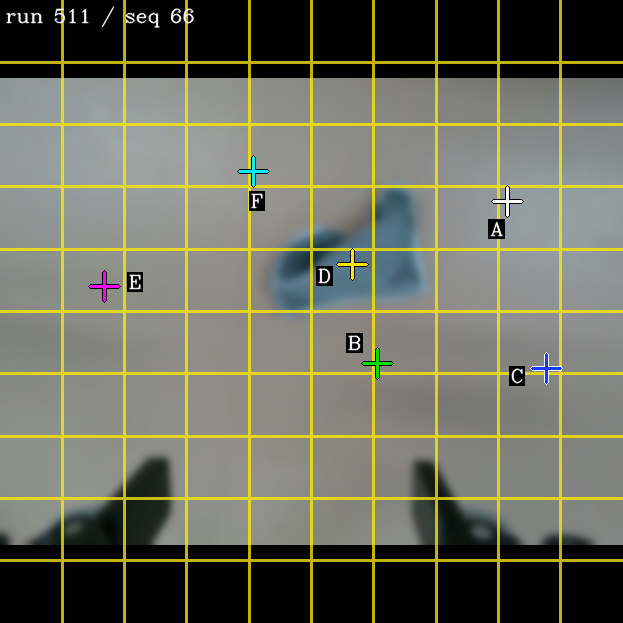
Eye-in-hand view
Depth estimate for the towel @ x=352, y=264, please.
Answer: roughly 0.50 metres
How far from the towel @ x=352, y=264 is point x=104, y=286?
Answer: roughly 0.33 metres
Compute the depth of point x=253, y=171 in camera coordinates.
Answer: roughly 0.53 metres
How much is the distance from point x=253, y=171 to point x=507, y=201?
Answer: roughly 0.33 metres
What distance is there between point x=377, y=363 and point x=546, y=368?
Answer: roughly 0.24 metres
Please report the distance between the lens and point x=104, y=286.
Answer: roughly 0.56 metres
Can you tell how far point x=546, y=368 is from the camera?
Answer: roughly 0.58 metres
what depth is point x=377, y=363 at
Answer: roughly 0.58 metres
